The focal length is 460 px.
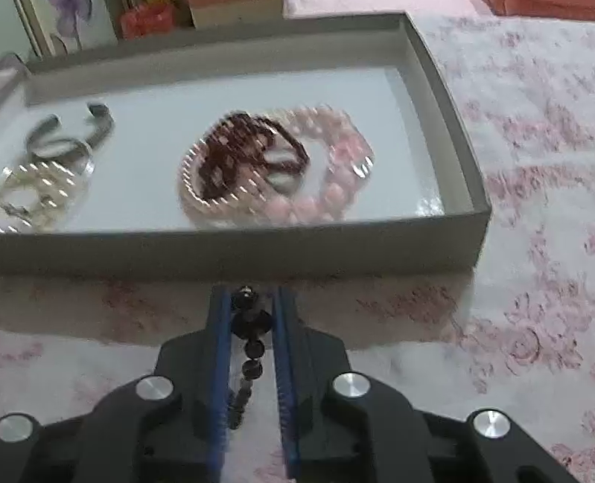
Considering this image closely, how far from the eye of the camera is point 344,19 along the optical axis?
303 millimetres

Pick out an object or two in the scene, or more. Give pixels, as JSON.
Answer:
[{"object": "dark beaded strand", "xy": [250, 358]}]

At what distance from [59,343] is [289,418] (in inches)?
5.83

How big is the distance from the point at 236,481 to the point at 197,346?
0.08 metres

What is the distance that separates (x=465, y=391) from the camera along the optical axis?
153 mm

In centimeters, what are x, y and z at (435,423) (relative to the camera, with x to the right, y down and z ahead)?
(2.5, 3.3, 7.5)

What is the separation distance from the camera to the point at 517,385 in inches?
5.92

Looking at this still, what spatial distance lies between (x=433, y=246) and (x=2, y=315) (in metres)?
0.20

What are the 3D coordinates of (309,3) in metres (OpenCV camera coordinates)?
(0.046, -0.683, 1.197)

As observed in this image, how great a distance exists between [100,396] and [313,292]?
0.10m

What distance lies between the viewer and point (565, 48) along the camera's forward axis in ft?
1.02

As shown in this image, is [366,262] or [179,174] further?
[179,174]

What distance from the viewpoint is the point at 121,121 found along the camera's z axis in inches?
11.70

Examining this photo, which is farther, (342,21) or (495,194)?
(342,21)

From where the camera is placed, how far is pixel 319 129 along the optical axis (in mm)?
252

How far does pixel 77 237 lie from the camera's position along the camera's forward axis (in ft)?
0.58

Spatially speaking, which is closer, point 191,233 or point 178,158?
point 191,233

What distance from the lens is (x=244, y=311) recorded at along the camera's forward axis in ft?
0.40
